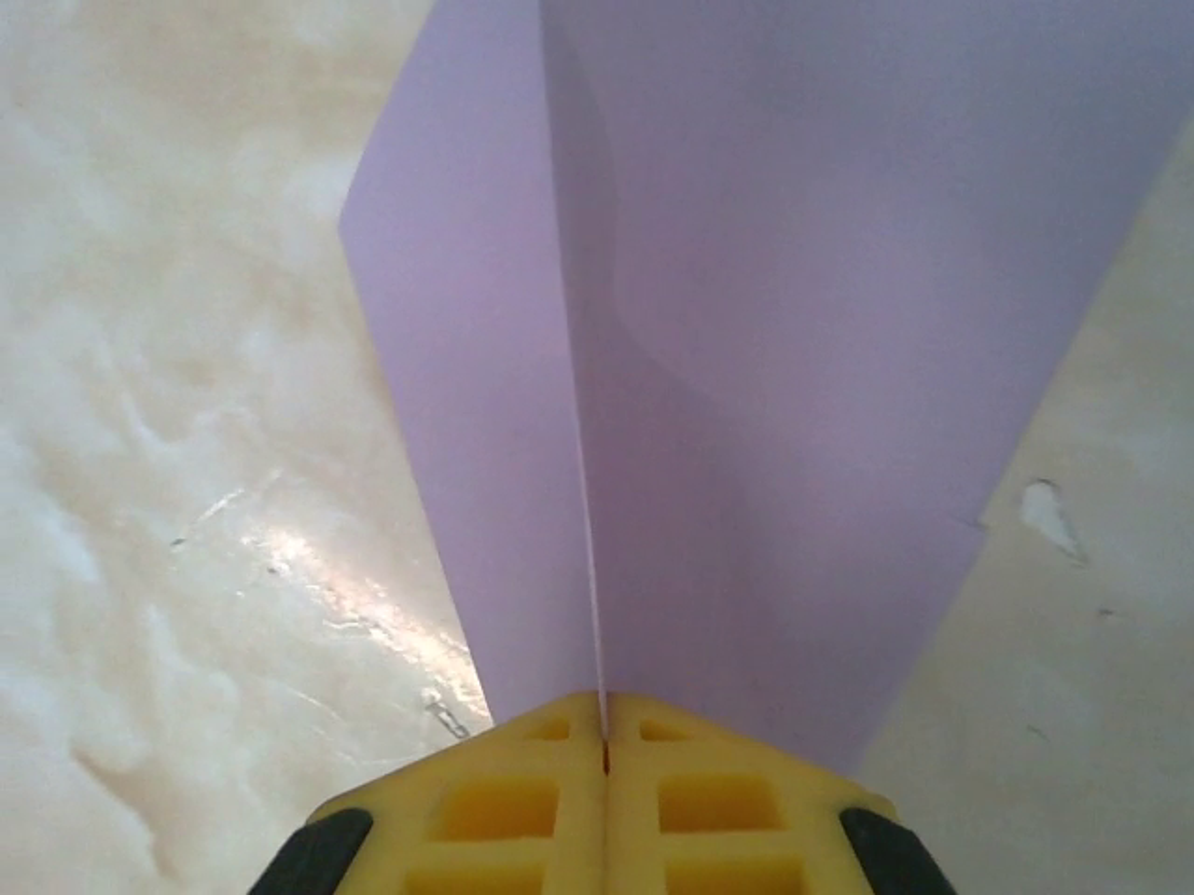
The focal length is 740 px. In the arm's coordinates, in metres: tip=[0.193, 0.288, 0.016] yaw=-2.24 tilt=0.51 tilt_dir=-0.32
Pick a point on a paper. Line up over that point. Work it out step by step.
Paper: pixel (790, 247)
Where the gripper would land: (613, 711)
Gap right in the picture ≈ 0.024 m
Gap up in the picture ≈ 0.063 m
Picture right, in the arm's axes = (cos(yaw), sin(yaw)) = (cos(-2.24), sin(-2.24)) = (-0.620, -0.784)
Picture up, in the arm's axes = (-sin(yaw), cos(yaw)) = (0.784, -0.620)
Move = gap right × picture right + gap up × picture up = 0.024 × (-0.620, -0.784) + 0.063 × (0.784, -0.620) = (0.035, -0.058) m
Target = tip + move = (0.193, 0.288) + (0.035, -0.058) = (0.228, 0.230) m
Length of the move = √(0.035² + (-0.058)²) = 0.068 m
Lined up to begin with (within 0.02 m)? 0.068 ≥ 0.02, so no
